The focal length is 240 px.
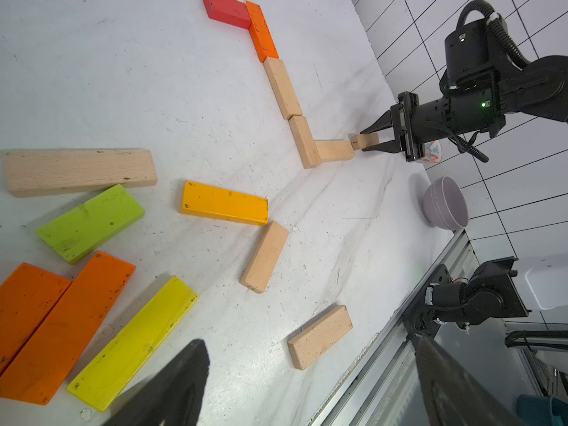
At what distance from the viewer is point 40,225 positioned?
0.195 meters

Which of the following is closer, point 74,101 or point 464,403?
point 464,403

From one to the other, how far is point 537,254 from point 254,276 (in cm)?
68.0

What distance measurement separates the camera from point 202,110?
0.961 feet

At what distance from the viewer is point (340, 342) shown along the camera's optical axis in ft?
1.002

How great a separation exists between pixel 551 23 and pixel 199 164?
0.672 meters

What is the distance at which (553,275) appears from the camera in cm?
27.1

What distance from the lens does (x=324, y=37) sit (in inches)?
19.29

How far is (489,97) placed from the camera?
28.4cm

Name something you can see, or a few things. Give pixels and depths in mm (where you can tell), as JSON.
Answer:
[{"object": "grey bowl", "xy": [446, 202]}, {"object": "horizontal block", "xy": [333, 150], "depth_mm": 385}]

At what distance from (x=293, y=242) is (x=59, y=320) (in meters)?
0.213

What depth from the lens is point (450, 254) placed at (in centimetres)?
53.4

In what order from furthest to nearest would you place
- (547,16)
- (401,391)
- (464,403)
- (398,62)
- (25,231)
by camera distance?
1. (398,62)
2. (547,16)
3. (401,391)
4. (25,231)
5. (464,403)

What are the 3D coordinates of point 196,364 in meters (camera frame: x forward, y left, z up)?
(0.090, 0.031, -0.051)

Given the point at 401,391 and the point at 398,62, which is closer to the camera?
the point at 401,391

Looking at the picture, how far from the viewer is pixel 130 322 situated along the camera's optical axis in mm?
194

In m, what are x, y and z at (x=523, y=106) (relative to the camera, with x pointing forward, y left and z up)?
(0.256, -0.281, 0.118)

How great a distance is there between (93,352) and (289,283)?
17.8 cm
